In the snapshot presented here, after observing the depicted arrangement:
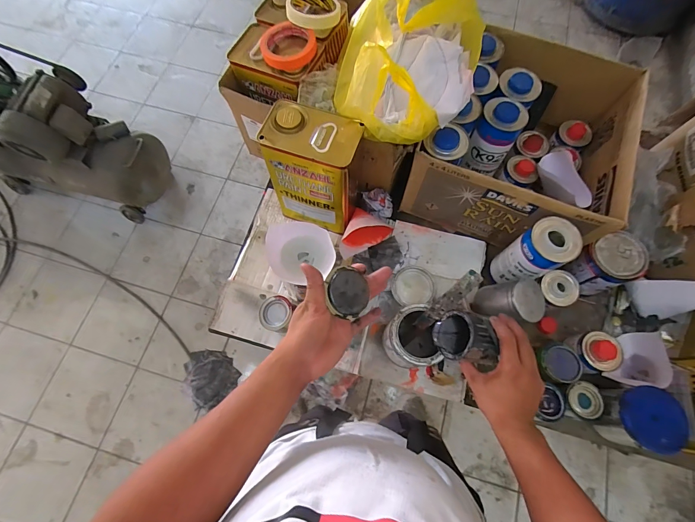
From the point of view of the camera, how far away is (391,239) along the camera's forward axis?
2.507ft

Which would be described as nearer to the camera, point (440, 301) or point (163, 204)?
point (440, 301)

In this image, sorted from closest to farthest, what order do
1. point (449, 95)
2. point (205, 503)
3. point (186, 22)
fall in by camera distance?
point (205, 503), point (449, 95), point (186, 22)

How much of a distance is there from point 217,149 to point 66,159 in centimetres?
63.9

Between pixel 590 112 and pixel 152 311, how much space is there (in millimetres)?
1579

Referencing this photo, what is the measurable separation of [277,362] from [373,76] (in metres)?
0.427

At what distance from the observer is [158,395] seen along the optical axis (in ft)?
4.157

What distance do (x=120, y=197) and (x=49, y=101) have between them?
1.166ft

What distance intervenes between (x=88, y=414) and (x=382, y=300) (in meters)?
1.248

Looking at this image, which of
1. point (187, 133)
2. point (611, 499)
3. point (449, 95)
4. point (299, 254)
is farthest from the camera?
point (187, 133)

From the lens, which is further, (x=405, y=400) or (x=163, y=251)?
(x=163, y=251)

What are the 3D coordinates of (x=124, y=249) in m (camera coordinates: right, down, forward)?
(-0.980, -0.051, 1.479)

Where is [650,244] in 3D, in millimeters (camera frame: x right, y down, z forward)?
(618, -34, 687)

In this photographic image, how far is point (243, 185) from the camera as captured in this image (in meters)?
1.595

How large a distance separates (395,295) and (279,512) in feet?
1.608

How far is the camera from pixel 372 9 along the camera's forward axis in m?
0.600

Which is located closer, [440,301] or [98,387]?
[440,301]

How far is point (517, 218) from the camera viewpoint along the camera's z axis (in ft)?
2.114

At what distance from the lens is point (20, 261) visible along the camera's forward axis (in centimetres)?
140.1

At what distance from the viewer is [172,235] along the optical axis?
1470mm

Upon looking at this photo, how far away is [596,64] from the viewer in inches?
27.43

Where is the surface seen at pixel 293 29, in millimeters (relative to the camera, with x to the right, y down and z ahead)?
(-99, -428, 623)

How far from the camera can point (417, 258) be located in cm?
75.4
